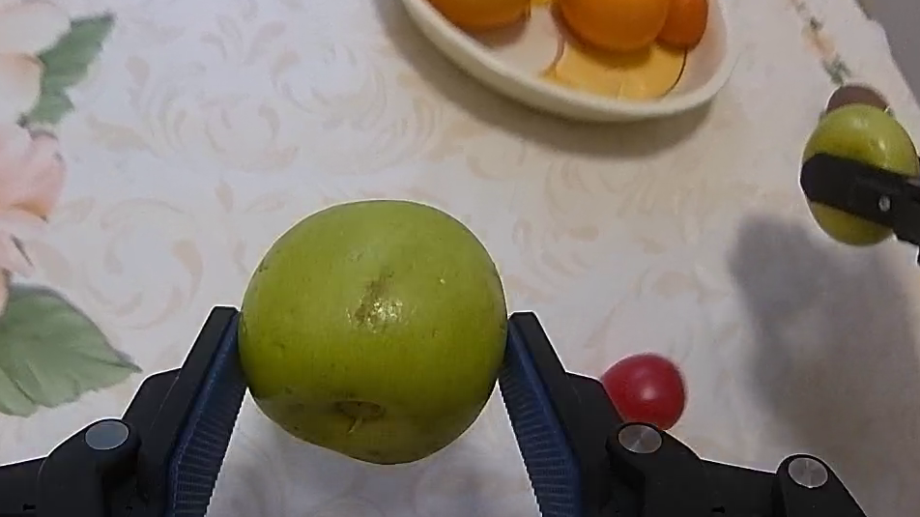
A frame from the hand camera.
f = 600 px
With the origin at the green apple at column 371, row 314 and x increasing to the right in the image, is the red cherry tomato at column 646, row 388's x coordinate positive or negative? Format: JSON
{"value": "positive"}
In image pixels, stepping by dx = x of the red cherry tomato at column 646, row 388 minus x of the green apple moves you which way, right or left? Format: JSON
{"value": "right"}
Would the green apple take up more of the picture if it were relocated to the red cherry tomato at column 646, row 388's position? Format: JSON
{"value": "no"}
